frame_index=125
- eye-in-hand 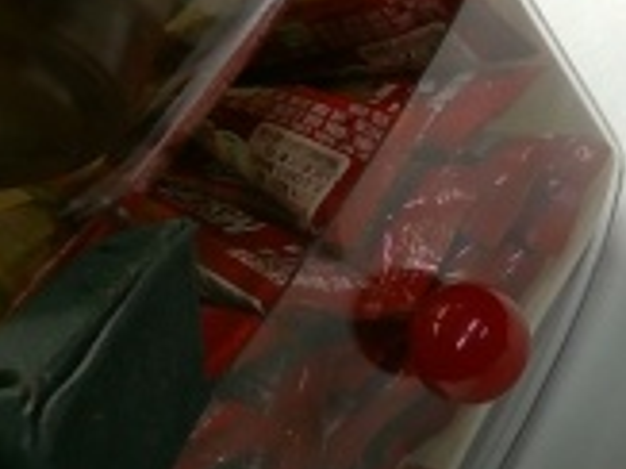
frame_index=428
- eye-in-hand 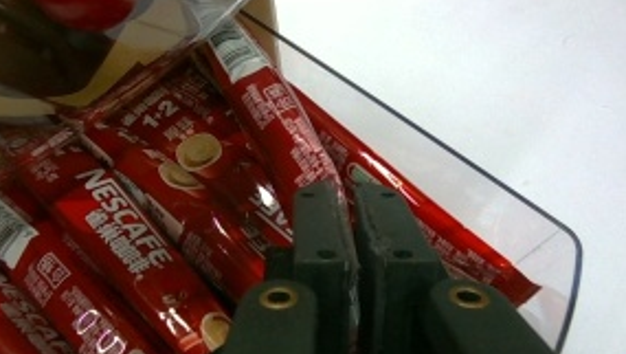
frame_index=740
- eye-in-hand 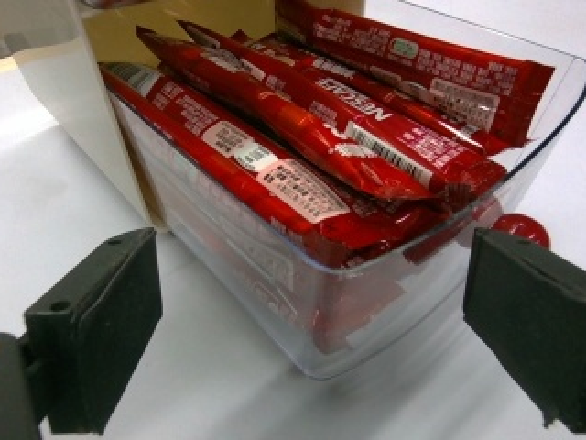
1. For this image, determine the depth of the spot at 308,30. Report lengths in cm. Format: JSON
{"result_cm": 18}
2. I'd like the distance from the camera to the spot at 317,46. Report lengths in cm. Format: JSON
{"result_cm": 18}
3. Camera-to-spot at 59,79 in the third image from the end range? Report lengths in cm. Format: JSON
{"result_cm": 9}
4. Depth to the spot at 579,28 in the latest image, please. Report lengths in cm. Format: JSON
{"result_cm": 34}
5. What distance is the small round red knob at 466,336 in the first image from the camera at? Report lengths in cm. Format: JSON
{"result_cm": 11}
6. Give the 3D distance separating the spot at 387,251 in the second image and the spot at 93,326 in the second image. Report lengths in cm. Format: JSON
{"result_cm": 8}
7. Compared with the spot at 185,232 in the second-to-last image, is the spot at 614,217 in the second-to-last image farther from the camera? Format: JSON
{"result": true}
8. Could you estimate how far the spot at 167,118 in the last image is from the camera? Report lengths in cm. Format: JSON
{"result_cm": 11}
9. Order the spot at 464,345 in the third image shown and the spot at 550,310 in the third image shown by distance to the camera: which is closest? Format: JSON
{"result": "spot at 550,310 in the third image shown"}
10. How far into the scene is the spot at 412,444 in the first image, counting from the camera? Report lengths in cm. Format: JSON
{"result_cm": 14}
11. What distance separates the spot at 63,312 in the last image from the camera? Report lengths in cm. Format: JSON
{"result_cm": 6}
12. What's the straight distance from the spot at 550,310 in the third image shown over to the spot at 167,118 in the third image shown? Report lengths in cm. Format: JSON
{"result_cm": 10}
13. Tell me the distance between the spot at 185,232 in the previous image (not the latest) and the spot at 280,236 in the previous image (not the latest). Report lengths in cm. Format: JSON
{"result_cm": 3}
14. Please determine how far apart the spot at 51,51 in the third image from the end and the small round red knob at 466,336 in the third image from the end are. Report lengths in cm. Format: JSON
{"result_cm": 6}
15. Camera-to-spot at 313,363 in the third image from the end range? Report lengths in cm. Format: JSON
{"result_cm": 13}
